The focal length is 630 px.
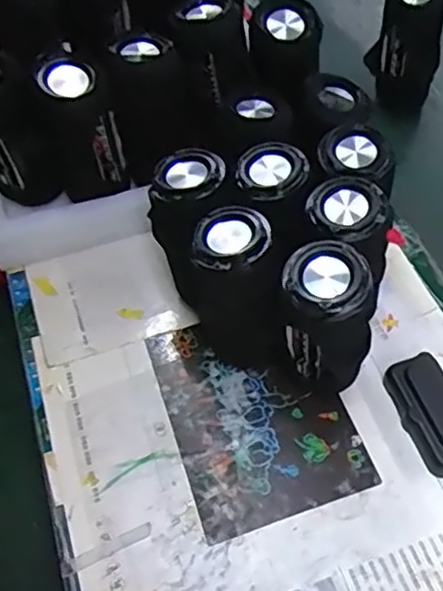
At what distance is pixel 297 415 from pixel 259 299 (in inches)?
4.83

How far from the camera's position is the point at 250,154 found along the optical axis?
0.526 m

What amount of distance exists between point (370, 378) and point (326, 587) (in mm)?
182

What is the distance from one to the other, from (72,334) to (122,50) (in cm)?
25.5

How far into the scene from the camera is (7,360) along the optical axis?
1.318 meters

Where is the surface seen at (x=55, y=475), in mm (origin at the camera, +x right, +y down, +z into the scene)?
(-134, 147, 519)

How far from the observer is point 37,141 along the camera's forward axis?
0.671m

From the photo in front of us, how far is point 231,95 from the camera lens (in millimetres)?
596

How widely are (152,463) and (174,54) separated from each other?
0.364 m

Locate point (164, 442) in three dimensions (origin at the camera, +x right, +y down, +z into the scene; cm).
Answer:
(-4.7, 12.3, 52.6)

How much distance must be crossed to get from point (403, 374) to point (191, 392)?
0.185 m

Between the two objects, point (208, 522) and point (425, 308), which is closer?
point (208, 522)

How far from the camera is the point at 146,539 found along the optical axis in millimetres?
479

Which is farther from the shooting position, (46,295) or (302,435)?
(46,295)

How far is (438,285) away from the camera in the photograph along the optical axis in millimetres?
600

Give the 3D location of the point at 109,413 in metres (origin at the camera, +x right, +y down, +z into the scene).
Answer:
(-0.094, 0.101, 0.546)

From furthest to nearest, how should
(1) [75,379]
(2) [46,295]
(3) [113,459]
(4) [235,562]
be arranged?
(2) [46,295]
(1) [75,379]
(3) [113,459]
(4) [235,562]

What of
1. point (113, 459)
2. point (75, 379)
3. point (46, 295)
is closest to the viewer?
point (113, 459)

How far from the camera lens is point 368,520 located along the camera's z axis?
475 mm

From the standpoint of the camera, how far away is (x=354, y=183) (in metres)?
0.493

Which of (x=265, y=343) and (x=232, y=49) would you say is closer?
(x=265, y=343)

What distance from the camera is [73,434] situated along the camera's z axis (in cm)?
54.0

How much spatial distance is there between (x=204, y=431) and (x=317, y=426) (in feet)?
0.315
